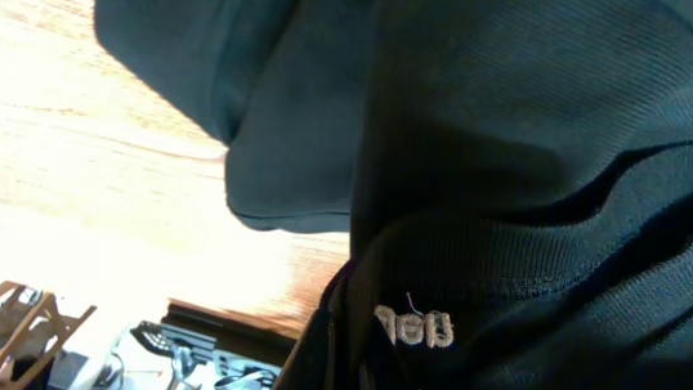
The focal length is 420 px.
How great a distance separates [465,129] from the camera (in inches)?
4.91

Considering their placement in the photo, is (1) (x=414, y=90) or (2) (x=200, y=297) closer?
(1) (x=414, y=90)

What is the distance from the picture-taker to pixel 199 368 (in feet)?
1.321

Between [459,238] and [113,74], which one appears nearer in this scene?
[459,238]

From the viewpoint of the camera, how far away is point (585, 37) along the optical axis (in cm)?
10.9

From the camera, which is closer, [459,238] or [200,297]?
[459,238]

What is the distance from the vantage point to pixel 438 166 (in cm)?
13.1

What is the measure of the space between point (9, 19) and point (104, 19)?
7.7 centimetres

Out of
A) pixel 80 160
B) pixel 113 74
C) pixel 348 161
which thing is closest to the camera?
pixel 348 161

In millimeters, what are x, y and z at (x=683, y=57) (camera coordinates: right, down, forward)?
(92, -38, 111)

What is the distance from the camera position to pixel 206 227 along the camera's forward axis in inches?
11.12

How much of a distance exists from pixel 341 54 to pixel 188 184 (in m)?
0.157

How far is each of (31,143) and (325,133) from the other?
21.9 centimetres

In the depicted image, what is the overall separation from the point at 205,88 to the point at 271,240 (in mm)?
140

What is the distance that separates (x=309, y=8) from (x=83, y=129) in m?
0.179

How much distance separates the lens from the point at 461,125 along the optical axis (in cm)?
12.4

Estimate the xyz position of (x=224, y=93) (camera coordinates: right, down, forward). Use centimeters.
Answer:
(-4.5, -3.8, 15.4)

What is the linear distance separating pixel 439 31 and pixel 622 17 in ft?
0.154

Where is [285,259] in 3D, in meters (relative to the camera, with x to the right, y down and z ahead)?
(-0.042, 0.044, 0.289)

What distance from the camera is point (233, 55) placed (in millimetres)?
145

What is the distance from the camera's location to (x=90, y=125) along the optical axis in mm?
235

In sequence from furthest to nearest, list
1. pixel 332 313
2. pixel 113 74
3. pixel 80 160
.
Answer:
pixel 80 160, pixel 113 74, pixel 332 313

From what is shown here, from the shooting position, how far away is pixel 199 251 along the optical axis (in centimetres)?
30.7
